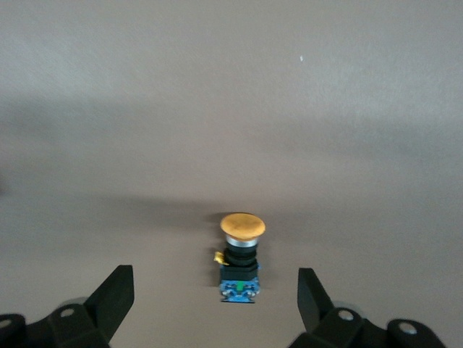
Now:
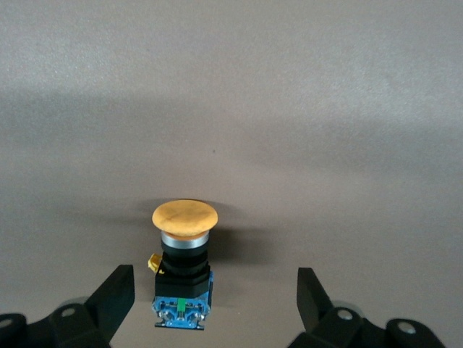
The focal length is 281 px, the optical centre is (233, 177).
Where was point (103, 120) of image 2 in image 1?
[183, 160]
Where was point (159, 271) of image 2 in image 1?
[224, 263]
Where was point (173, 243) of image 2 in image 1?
[235, 243]
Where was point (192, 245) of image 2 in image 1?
[248, 245]
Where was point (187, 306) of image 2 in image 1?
[243, 286]
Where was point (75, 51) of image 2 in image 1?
[167, 115]
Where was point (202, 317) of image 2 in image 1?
[253, 294]
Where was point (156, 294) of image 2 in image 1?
[222, 279]
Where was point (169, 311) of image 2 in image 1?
[231, 290]
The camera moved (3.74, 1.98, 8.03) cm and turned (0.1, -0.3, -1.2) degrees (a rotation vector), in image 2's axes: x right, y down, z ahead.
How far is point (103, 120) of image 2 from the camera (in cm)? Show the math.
In image 1: (183, 160)
Lens distortion: small
With the camera's turn undone = (183, 160) rotated by (-0.1, 0.3, 1.2) degrees = (185, 159)
Shift in x = 185 - 103 = 82 px
Pixels from centre = 185 - 233 = -48 px
Depth = (focal length * move right - pixels from centre * move ahead) / shift = (281 * 3.74 - (-48) * 8.03) / 82 = (1050.94 - (-385.44)) / 82 = 1436.38 / 82 = 17.5 cm
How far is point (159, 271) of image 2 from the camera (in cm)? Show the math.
In image 1: (224, 263)
Lens distortion: small
With the camera's turn undone = (224, 263) rotated by (-0.1, 0.3, 1.2) degrees = (224, 263)
Shift in x = 224 - 159 = 65 px
Pixels from centre = 224 - 233 = -9 px
Depth = (focal length * move right - pixels from centre * move ahead) / shift = (281 * 3.74 - (-9) * 8.03) / 65 = (1050.94 - (-72.27)) / 65 = 1123.21 / 65 = 17.3 cm
